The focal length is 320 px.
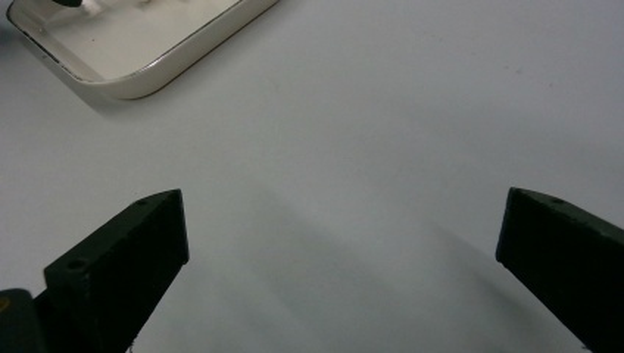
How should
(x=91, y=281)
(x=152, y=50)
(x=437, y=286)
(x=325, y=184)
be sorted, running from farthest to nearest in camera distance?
(x=152, y=50) → (x=325, y=184) → (x=437, y=286) → (x=91, y=281)

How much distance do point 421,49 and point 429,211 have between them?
9.3 centimetres

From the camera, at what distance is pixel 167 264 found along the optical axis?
3.07 inches

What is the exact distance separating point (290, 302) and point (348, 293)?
2.0cm

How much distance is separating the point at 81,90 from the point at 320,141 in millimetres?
147

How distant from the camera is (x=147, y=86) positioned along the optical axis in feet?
0.55

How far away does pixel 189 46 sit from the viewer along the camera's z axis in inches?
6.62

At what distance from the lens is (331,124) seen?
147mm

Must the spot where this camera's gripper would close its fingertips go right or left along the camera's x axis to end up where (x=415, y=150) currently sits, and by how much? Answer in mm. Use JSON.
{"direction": "right", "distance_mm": 35}

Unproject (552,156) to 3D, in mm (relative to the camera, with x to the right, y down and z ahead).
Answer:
(95, -8, 125)

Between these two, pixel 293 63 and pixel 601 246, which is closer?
pixel 601 246

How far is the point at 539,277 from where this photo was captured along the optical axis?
0.07 meters

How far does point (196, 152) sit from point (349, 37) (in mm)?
104

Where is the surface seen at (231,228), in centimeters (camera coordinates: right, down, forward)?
(-3.1, 2.1, 12.5)

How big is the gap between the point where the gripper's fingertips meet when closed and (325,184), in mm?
19

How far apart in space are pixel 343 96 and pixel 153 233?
0.11m

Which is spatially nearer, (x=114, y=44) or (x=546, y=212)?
(x=546, y=212)

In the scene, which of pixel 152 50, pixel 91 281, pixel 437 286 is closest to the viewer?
pixel 91 281

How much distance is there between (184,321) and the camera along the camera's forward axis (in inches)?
4.28

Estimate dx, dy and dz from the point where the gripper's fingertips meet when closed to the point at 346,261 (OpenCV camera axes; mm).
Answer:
(4, 23, 1)

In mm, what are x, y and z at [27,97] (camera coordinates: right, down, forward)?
(-166, -46, 186)

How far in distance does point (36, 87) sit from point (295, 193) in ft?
0.59

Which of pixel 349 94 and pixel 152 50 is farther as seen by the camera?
pixel 152 50

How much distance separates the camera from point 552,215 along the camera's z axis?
70 millimetres

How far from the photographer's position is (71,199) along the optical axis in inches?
5.62

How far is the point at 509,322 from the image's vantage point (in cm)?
9.7

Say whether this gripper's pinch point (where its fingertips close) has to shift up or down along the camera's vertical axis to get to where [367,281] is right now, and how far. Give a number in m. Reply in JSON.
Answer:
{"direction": "down", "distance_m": 0.029}
